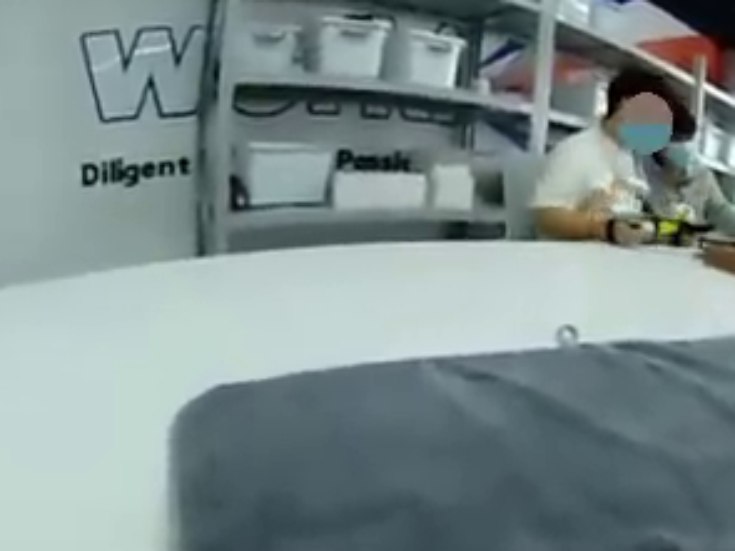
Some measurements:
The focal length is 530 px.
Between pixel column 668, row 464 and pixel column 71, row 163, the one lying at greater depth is pixel column 71, row 163.
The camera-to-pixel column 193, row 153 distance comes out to 8.0 feet.
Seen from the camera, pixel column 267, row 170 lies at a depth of 7.3 feet.
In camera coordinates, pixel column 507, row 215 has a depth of 5.9 feet.
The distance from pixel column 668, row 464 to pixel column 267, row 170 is 7.0 feet.
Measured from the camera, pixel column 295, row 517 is 0.7 feet away.
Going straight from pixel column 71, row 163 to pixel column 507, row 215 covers 6.3 feet.
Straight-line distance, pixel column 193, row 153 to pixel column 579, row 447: 8.1 feet.
